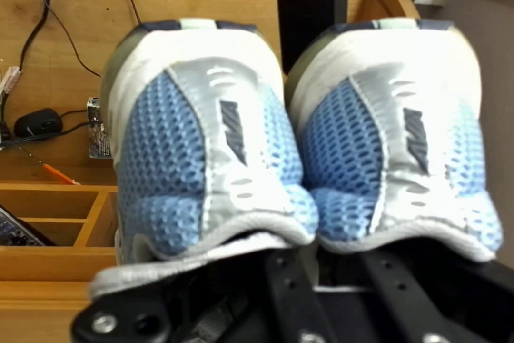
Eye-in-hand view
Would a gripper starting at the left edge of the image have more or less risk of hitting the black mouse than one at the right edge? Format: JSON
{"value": "more"}
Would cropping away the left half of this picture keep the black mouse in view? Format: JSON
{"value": "no"}
